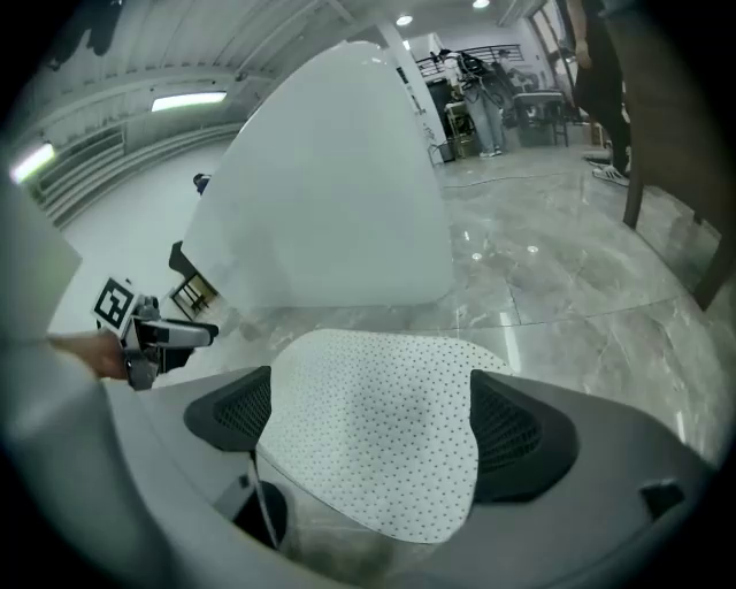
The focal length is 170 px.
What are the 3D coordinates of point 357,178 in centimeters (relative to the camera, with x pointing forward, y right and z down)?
(28.6, -2.4, -20.2)

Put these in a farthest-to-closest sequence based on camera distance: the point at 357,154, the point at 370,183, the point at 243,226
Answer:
the point at 243,226 > the point at 370,183 > the point at 357,154

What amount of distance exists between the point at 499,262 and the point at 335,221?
46.6 centimetres

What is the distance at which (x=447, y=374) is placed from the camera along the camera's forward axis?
11.82 inches

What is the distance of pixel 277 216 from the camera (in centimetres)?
39.1

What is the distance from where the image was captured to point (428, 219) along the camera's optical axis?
0.327 meters

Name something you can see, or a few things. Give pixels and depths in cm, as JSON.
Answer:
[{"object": "mat", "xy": [380, 420], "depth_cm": 28.4}]

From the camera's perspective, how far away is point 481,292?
402 mm

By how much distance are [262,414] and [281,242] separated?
18.87 inches

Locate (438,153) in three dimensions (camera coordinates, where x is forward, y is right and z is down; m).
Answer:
(1.872, 0.904, -1.806)

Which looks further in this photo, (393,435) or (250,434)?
(393,435)

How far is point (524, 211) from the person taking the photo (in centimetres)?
55.7

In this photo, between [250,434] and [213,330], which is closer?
[250,434]

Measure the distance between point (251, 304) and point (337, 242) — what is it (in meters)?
0.819

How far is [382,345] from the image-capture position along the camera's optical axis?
1.356ft

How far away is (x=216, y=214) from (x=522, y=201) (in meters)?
1.254

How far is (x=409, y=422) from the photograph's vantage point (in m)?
0.262

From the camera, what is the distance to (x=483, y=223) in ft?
2.007
